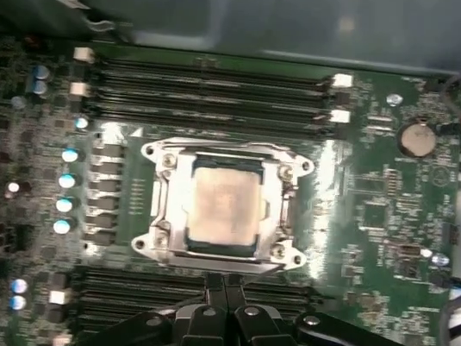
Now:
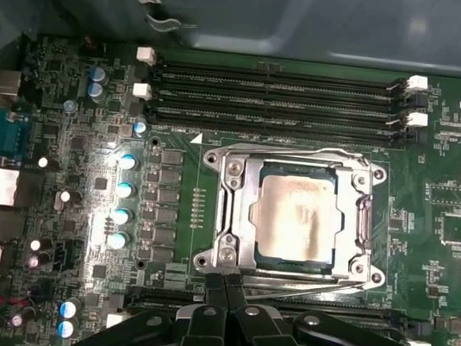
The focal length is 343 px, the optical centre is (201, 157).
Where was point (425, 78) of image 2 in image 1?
[349, 77]
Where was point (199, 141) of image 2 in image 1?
[139, 135]
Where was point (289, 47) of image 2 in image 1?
[222, 45]
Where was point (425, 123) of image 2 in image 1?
[346, 120]
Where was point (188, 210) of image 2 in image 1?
[127, 199]
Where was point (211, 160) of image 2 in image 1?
[149, 152]
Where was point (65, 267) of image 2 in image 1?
[17, 249]
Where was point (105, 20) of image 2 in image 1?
[44, 21]
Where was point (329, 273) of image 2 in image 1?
[253, 255]
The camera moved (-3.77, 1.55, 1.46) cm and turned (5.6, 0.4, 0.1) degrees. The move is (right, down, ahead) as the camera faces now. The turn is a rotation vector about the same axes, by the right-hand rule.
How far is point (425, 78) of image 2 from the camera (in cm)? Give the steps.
Same point in image 1: (349, 77)
Lens distortion: small
Without the rotation = (349, 77) rotated by (-5.6, -0.4, -0.1) degrees = (343, 112)
Shift in x = 343 - 425 = -82 px
Pixels from centre = 343 - 201 = 142 px
Depth = (focal length * move right - pixels from centre * move ahead) / shift = (343 * (-3.77) - 142 * 1.46) / (-82) = (-1293.11 - 207.32) / (-82) = -1500.43 / (-82) = 18.3 cm
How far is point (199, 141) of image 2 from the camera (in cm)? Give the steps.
Same point in image 1: (139, 135)
Lens distortion: small
Without the rotation = (139, 135) rotated by (-5.6, -0.4, -0.1) degrees = (137, 169)
Shift in x = 137 - 199 = -62 px
Pixels from centre = 137 - 201 = -64 px
Depth = (focal length * move right - pixels from centre * move ahead) / shift = (343 * (-3.77) - (-64) * 1.46) / (-62) = (-1293.11 - (-93.44)) / (-62) = -1199.67 / (-62) = 19.3 cm
